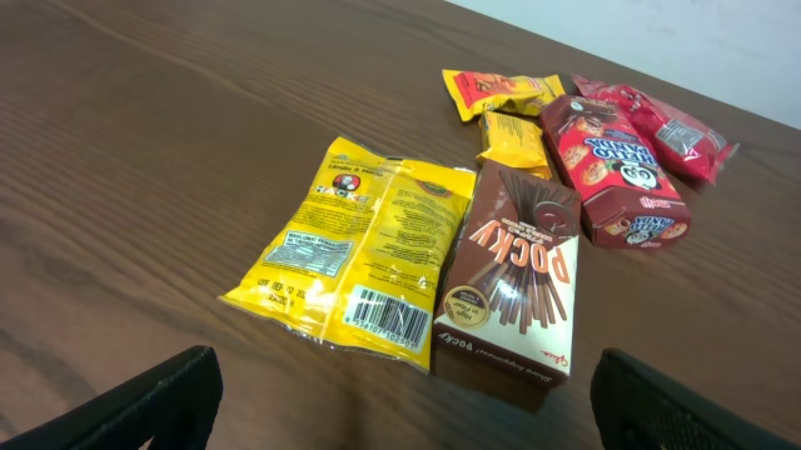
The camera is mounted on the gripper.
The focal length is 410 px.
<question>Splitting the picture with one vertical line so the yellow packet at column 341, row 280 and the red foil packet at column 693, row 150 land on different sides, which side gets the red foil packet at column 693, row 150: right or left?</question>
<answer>right</answer>
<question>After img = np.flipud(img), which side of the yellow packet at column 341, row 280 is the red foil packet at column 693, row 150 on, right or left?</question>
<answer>right</answer>
